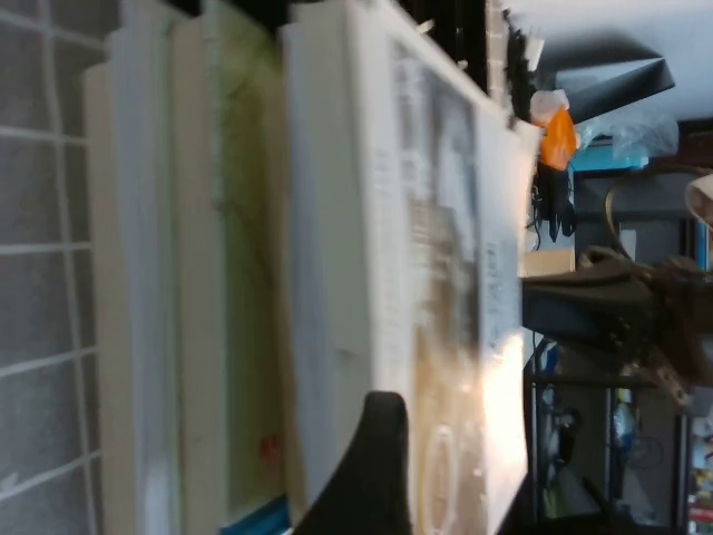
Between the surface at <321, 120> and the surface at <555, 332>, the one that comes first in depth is the surface at <321, 120>.
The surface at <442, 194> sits 10.8 inches from the camera.
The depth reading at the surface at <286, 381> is 10.0 inches.
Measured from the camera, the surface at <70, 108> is 10.1 inches away.
